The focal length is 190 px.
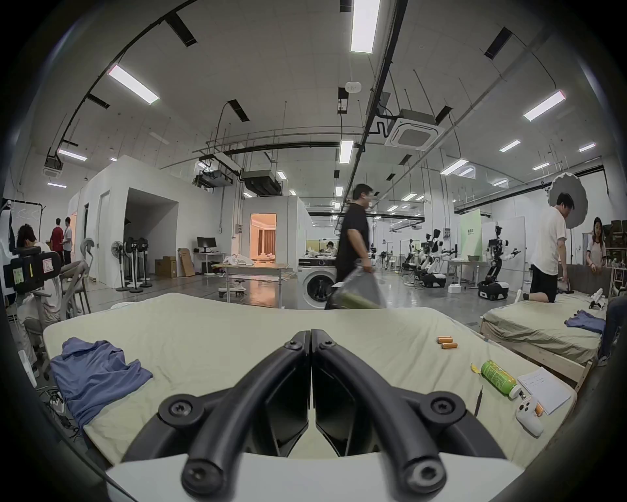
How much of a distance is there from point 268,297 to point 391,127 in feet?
13.834

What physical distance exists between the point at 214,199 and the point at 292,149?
3982 mm

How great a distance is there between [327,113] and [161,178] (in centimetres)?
552.3

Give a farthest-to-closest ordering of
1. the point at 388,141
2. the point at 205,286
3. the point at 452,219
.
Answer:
1. the point at 452,219
2. the point at 205,286
3. the point at 388,141

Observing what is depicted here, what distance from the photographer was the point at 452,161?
6157 millimetres

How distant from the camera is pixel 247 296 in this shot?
11.564 ft

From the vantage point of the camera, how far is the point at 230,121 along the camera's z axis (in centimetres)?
505.0

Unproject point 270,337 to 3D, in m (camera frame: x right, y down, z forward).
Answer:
(-0.190, 0.378, 0.752)

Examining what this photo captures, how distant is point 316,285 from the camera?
2385mm

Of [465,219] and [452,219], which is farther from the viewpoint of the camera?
[452,219]

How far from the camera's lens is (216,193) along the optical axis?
22.068 feet

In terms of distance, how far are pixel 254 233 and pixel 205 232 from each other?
2.173 m

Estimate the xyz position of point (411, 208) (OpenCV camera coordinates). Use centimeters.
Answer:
(499.6, -219.9, 850.3)

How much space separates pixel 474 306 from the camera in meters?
2.448

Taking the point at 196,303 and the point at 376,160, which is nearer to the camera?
the point at 196,303

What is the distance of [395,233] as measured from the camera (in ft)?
27.069

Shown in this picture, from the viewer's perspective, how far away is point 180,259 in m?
4.841

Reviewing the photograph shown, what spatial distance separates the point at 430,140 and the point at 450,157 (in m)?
5.141

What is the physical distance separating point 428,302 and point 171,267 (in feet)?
21.651

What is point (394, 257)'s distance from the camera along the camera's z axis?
8.021 m

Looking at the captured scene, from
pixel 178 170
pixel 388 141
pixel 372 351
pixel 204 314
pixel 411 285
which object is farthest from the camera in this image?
pixel 178 170

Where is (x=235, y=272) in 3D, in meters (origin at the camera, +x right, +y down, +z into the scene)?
(-1.038, 0.282, 2.318)

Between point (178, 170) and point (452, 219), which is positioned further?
point (178, 170)
